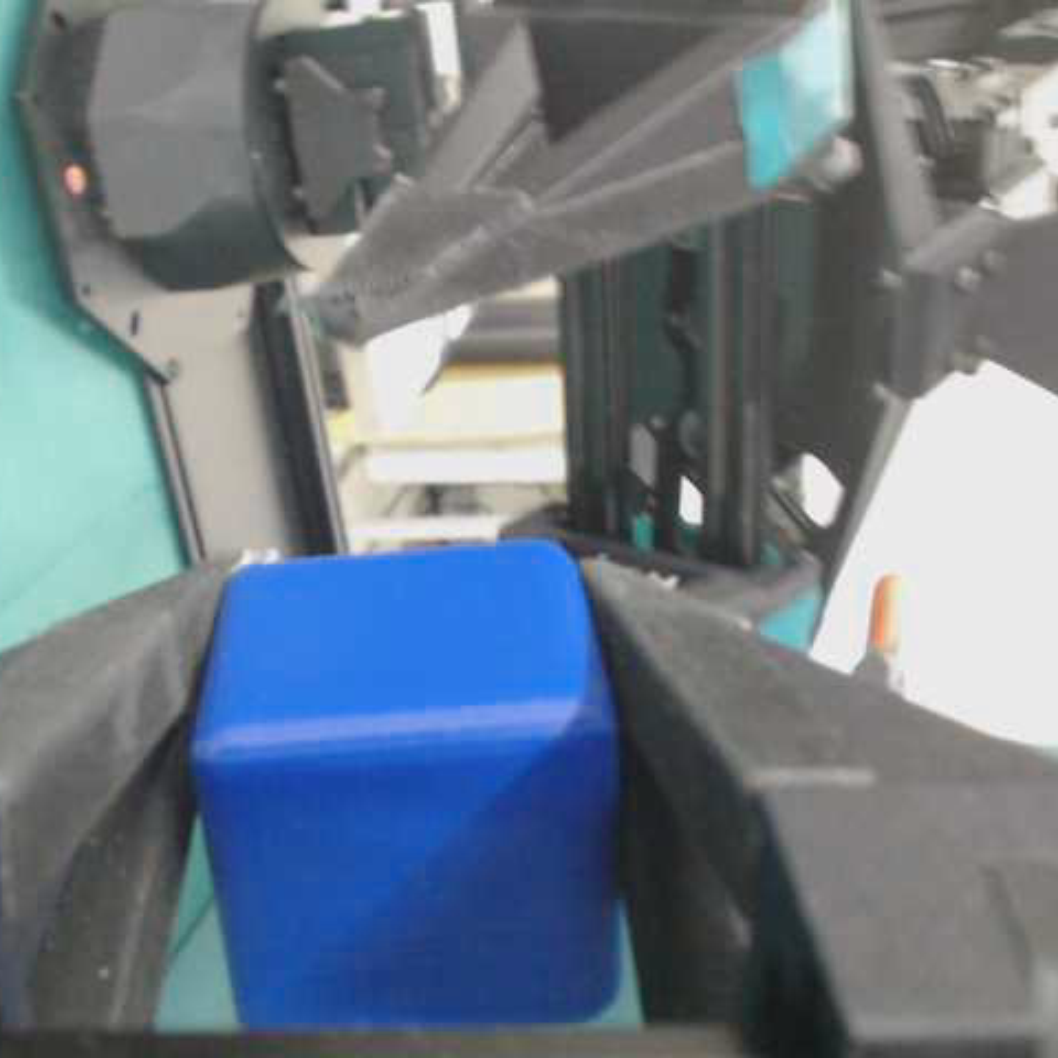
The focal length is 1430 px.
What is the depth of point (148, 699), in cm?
12.7
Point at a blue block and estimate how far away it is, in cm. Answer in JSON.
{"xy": [406, 774], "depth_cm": 13.3}
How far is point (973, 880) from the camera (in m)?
0.08
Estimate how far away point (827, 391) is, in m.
0.27
